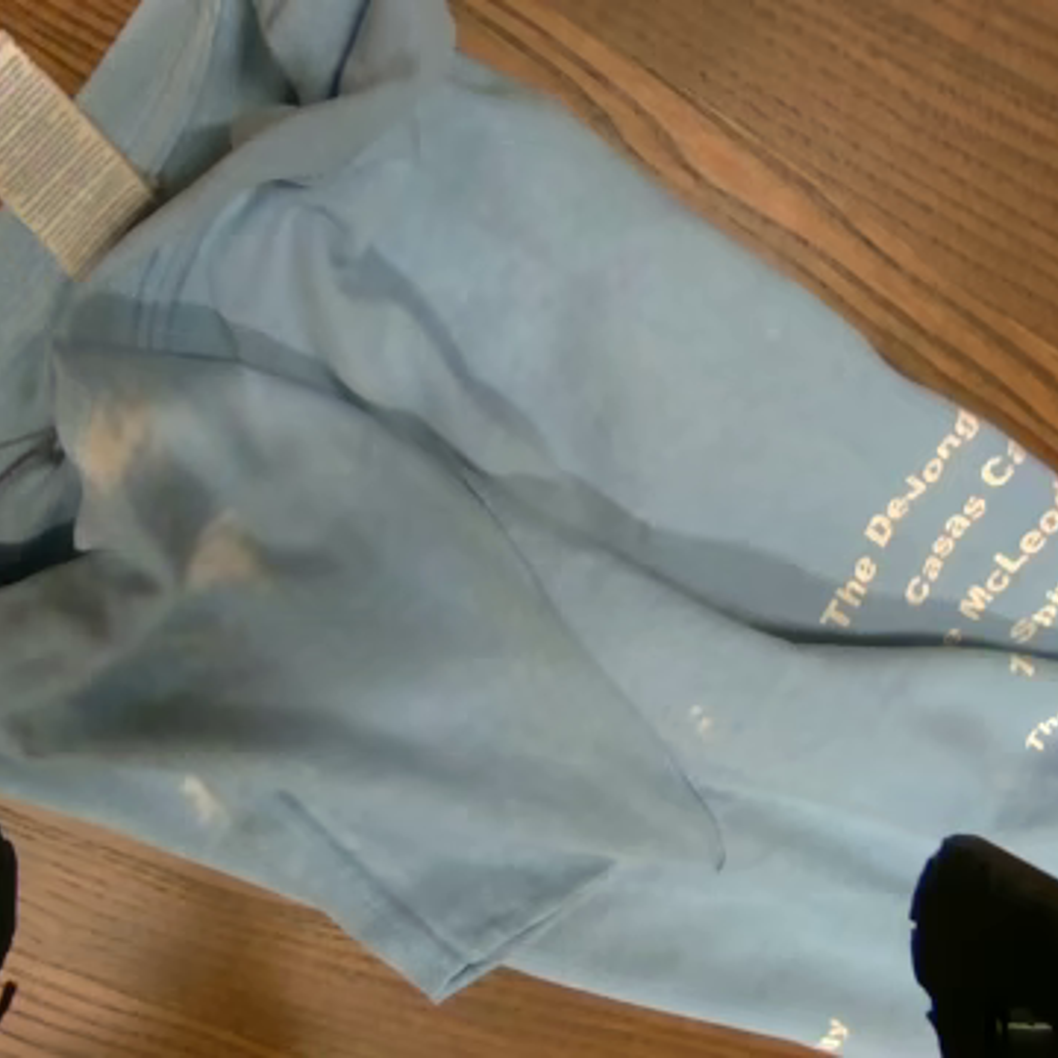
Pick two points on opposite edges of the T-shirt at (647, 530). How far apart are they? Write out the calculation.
Physical span ≈ 21.5 cm
Opposite edges: (479, 974), (751, 257)
Apparent span = √((751 − 479)² + (974 − 257)²) = 767 px
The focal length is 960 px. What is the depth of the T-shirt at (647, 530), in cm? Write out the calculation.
Depth = focal length × physical span ÷ apparent span = 960 × 21.5 ÷ 767 = 26.9 cm
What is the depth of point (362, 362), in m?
0.23
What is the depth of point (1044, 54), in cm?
24.1
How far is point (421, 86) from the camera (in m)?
0.22
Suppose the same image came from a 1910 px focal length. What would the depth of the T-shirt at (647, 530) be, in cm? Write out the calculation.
Depth = focal length × physical span ÷ apparent span = 1910 × 21.5 ÷ 767 = 53.5 cm
